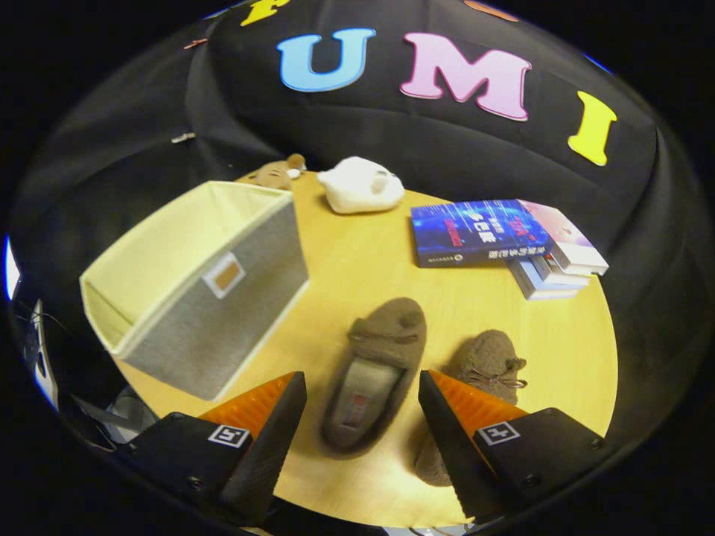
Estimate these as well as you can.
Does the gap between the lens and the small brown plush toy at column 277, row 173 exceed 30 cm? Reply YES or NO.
YES
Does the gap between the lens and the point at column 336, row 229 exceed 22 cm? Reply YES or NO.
YES
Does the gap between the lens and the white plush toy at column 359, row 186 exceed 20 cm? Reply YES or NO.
YES
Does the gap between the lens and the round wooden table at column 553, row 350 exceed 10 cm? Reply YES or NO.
YES
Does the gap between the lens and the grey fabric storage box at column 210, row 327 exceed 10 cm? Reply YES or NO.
YES
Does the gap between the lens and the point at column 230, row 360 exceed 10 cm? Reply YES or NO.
YES
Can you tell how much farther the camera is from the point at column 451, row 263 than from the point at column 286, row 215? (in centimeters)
13.9 cm
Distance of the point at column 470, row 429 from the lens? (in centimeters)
6.9 cm
